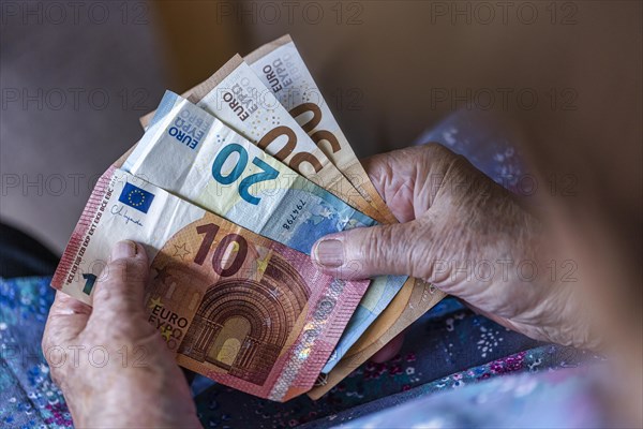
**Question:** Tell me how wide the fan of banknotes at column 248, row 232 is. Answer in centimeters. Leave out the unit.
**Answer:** 15.5

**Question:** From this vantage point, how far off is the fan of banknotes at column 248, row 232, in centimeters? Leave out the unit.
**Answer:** 46.4

